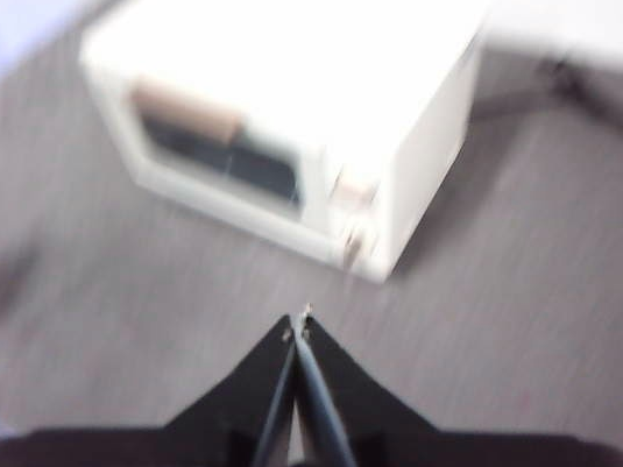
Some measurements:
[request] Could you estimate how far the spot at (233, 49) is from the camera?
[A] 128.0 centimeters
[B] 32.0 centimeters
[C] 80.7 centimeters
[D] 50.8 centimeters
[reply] D
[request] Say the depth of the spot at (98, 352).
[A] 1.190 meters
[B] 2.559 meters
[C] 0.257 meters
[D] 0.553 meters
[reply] D
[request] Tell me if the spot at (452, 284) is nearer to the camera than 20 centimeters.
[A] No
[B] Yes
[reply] A
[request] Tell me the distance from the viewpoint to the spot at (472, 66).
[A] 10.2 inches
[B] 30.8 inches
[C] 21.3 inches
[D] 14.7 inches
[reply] C
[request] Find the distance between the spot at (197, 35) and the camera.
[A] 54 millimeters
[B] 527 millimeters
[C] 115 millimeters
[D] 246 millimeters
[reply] B
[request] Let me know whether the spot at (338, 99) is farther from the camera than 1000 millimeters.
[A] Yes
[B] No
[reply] B
